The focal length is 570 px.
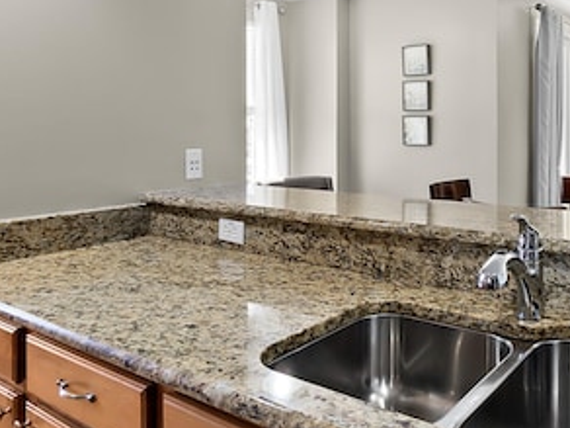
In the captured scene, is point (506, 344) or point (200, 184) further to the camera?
point (200, 184)

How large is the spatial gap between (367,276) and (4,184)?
1141 millimetres

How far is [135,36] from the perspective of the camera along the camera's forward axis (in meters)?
2.15

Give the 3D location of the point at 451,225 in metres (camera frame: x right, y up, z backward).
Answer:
(0.42, -0.03, -1.40)

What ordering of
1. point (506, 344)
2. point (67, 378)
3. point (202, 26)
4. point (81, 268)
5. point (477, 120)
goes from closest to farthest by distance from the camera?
point (506, 344) → point (67, 378) → point (81, 268) → point (202, 26) → point (477, 120)

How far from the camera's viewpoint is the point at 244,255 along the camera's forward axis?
1934 mm

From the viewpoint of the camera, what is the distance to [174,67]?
7.44ft

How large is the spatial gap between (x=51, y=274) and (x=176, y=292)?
43 cm

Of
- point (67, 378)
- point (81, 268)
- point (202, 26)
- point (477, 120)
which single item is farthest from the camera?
point (477, 120)

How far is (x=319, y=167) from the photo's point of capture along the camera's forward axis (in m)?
5.12

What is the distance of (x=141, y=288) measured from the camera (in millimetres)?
1622

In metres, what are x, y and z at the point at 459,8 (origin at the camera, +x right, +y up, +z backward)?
(1.37, 1.62, -4.17)

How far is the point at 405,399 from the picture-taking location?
1.36 metres

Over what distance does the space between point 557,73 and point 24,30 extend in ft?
14.0

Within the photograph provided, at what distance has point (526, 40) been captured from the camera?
14.6ft

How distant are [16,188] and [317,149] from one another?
3357 mm

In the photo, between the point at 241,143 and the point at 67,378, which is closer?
the point at 67,378

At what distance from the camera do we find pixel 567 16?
17.0 ft

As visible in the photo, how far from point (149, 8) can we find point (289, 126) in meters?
3.16

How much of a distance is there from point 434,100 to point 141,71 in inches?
113

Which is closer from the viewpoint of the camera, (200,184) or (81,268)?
(81,268)

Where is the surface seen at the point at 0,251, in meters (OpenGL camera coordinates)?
(-0.81, -0.09, -1.96)

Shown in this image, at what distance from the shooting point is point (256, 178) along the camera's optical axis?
502 centimetres
